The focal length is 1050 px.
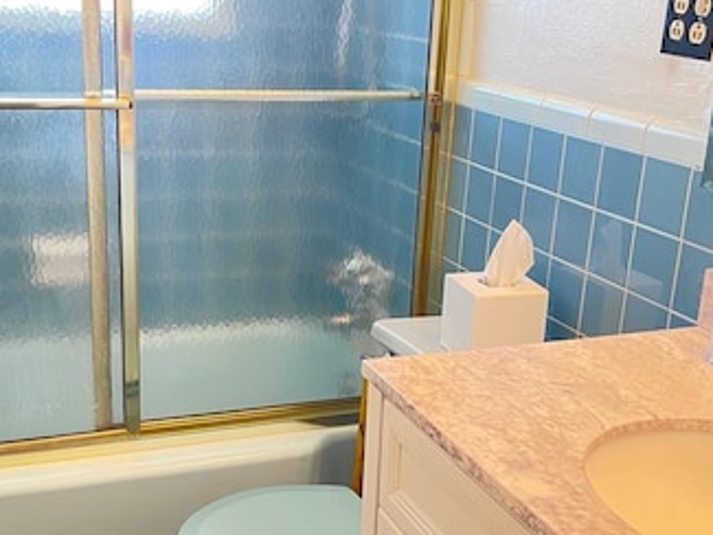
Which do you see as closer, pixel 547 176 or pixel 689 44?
pixel 689 44

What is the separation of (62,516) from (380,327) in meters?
0.76

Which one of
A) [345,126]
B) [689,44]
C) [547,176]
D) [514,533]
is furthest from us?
[345,126]

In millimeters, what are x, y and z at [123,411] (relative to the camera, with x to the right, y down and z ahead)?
(-507, 314, 2283)

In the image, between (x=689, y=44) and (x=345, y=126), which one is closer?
(x=689, y=44)

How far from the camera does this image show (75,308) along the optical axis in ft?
7.20

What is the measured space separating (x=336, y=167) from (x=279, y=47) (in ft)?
0.97

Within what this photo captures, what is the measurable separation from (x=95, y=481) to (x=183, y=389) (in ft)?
0.95

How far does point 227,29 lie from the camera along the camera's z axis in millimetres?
2137

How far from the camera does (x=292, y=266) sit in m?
2.35

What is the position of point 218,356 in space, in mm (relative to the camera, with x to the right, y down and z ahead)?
(-309, 199, 2349)

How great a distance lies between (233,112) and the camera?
2.19m

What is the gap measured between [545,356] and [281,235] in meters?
1.02

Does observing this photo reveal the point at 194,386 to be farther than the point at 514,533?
Yes

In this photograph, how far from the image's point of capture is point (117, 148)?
2.11 m

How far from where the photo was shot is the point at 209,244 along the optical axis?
2253 mm

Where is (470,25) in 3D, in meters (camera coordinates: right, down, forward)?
(0.24, -0.51, 2.24)

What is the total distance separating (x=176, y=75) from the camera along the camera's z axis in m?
2.12

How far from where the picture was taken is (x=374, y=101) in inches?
91.0

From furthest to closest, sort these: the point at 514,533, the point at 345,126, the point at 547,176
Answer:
the point at 345,126 → the point at 547,176 → the point at 514,533

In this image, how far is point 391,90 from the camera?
2313mm

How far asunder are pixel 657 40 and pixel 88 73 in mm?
1061

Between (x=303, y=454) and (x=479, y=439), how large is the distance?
123 centimetres
